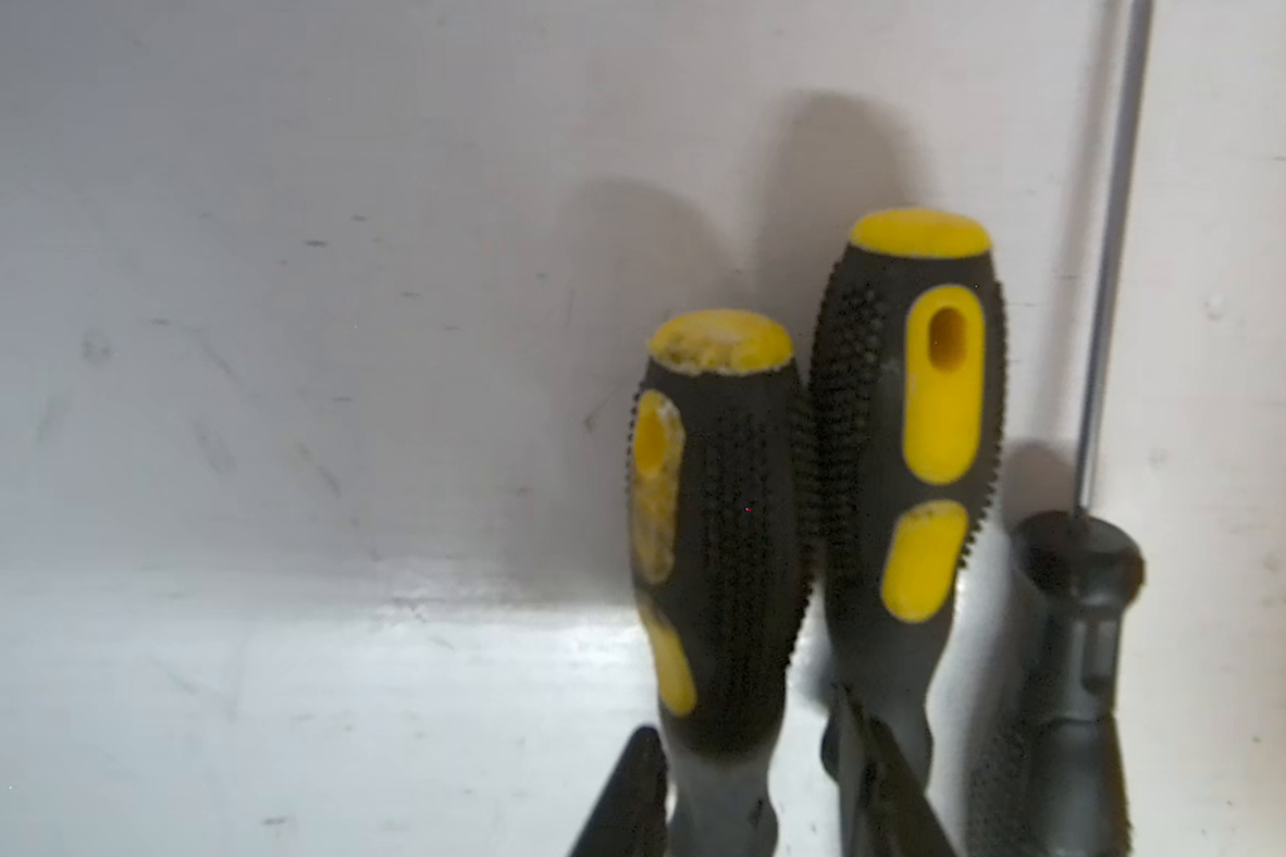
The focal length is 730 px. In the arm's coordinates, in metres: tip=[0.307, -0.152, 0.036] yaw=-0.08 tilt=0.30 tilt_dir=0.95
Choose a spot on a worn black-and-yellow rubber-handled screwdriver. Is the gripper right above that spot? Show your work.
Worn black-and-yellow rubber-handled screwdriver: at (716, 559)
Going straight down, the gripper lands at: (752, 739)
Offset right in the picture ≈ -0.004 m
Offset up in the picture ≈ 0.026 m
Picture right, in the arm's axes = (cos(yaw), sin(yaw)) = (cos(-0.08), sin(-0.08)) = (0.997, -0.080)
Picture up, in the arm's axes = (-sin(yaw), cos(yaw)) = (0.080, 0.997)
Move = offset right * picture right + offset up * picture up = -0.004 * (0.997, -0.080) + 0.026 * (0.080, 0.997) = (-0.002, 0.026) m
Target = tip + move = (0.307, -0.152) + (-0.002, 0.026) = (0.305, -0.126) m
Distance to move = sqrt((-0.002)^2 + 0.026^2) = 0.026 m
Lined up (within 0.02 m)? 0.026 >= 0.02, so no
